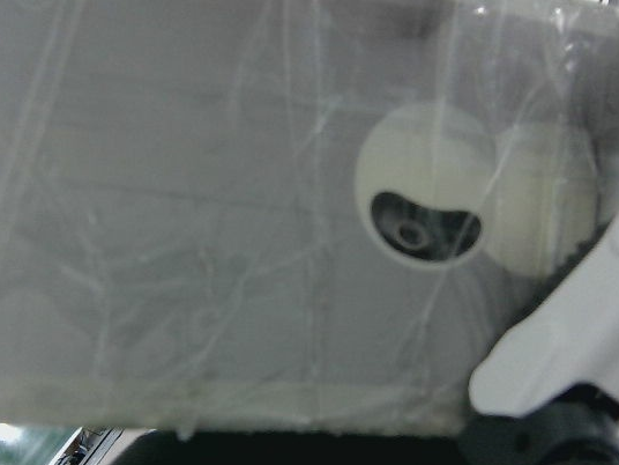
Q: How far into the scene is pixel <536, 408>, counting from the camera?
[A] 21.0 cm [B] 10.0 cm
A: A
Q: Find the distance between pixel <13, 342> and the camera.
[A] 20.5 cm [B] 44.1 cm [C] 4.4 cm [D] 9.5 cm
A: A
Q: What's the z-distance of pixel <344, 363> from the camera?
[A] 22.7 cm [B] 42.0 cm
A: A
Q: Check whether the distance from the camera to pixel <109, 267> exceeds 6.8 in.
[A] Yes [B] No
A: A
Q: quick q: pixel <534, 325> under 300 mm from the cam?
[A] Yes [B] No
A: A
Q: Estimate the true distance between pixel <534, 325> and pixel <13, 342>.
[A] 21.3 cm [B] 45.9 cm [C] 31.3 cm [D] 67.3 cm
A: A
